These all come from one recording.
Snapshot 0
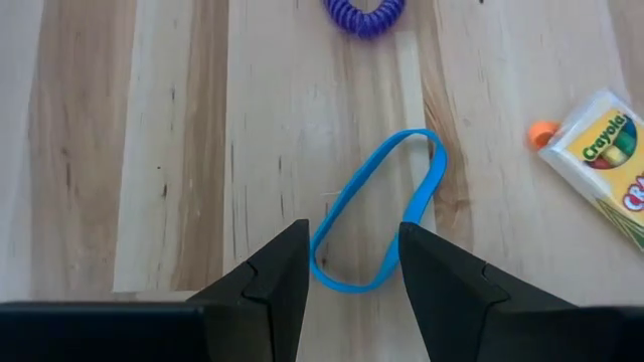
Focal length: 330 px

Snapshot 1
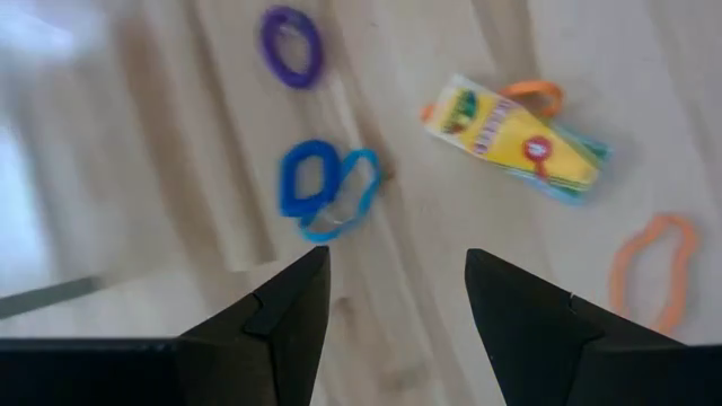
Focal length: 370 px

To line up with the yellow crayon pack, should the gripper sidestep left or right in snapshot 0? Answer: right
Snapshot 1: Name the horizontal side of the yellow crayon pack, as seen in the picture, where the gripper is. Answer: left
